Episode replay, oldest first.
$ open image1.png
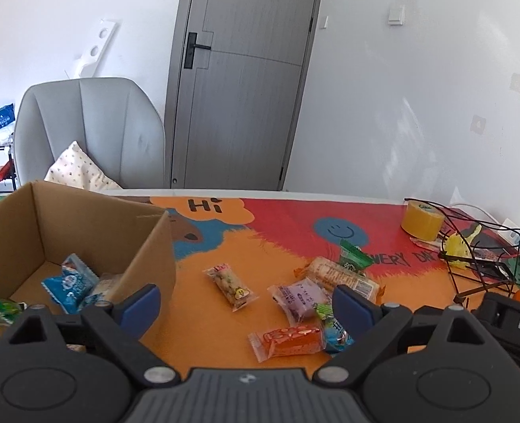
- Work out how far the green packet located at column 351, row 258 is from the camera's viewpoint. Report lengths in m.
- 0.329 meters
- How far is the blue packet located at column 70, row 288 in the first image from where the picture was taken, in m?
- 0.200 meters
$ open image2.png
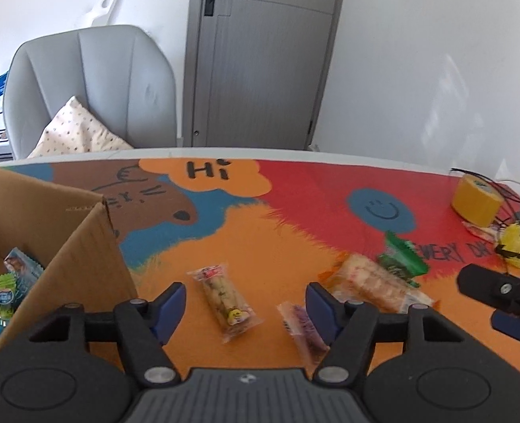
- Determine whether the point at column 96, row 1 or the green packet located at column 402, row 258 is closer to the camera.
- The green packet located at column 402, row 258
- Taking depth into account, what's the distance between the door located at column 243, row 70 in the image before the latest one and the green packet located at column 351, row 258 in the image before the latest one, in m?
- 1.638 meters
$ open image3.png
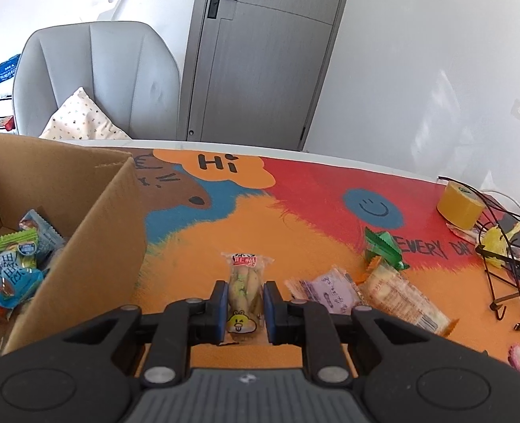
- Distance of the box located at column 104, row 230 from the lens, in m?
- 0.128 meters
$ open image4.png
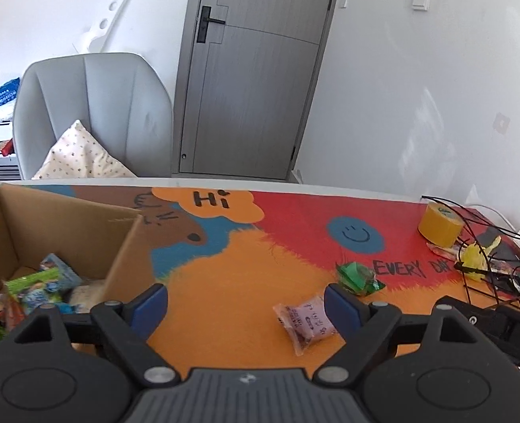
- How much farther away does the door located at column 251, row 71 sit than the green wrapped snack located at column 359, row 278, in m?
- 1.351 meters
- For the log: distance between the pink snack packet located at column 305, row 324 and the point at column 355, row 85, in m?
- 1.389 meters
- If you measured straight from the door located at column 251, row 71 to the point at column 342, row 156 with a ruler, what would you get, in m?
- 0.750 meters
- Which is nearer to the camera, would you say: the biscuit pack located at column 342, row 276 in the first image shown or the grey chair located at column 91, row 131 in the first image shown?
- The biscuit pack
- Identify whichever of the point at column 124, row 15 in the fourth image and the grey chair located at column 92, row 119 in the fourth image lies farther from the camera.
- The point at column 124, row 15 in the fourth image
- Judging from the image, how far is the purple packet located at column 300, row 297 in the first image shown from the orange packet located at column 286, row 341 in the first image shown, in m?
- 0.054 meters
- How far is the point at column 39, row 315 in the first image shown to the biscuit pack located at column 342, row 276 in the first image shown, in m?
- 0.293 meters
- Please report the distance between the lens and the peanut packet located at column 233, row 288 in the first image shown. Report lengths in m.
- 0.278 meters
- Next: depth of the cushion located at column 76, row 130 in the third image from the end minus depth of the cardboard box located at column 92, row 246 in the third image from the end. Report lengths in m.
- 0.473 meters
